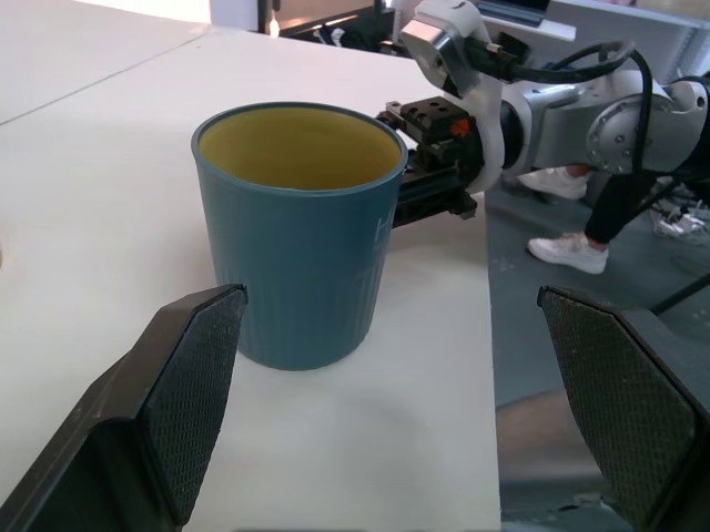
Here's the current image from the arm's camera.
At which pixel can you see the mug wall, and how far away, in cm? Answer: 379,236, 18 centimetres
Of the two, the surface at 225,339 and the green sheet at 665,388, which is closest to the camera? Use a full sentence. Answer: I'd need a view that shows the green sheet, and this one doesn't.
